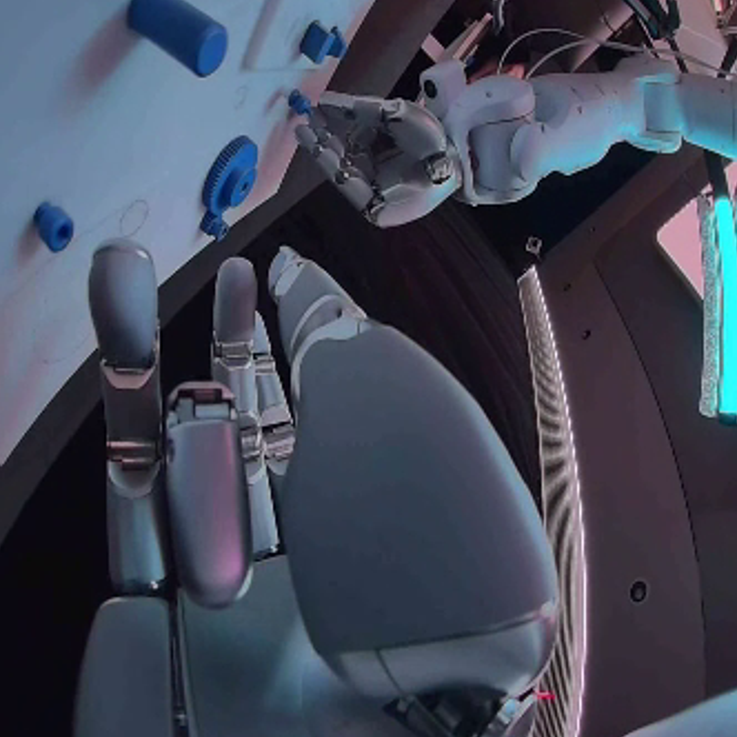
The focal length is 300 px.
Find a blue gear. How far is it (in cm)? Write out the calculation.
Pixel: (231, 176)
Edge pixels: (201, 227), (252, 143)
Apparent size = sqrt((252 - 201)^2 + (227 - 143)^2) = 98 px
Real size: about 7.4 cm
Depth = focal length * real size / apparent size = 300 * 7.4 / 98 = 22.7 cm
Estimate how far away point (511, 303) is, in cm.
230.0
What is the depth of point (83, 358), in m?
0.18
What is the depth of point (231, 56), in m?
0.14
